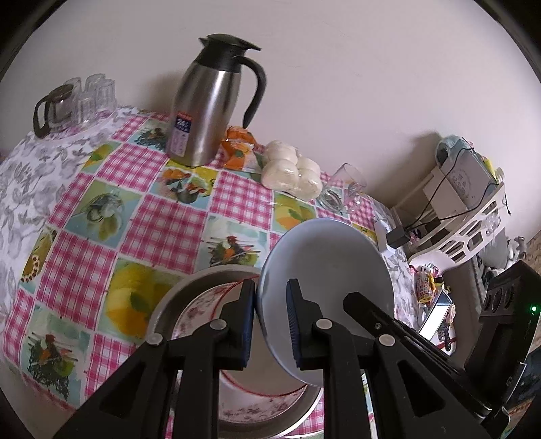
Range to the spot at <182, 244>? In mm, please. It's roughly 302 millimetres from the lens.
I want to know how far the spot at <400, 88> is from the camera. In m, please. The spot at <400, 88> sits about 0.399 metres away.
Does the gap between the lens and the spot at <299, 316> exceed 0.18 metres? nope
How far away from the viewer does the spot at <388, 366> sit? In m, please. The camera is 0.051 metres from the spot at <388, 366>.
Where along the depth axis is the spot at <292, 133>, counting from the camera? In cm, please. Close to 54.4 centimetres.
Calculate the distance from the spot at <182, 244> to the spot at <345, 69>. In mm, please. Roughly 555 millimetres.
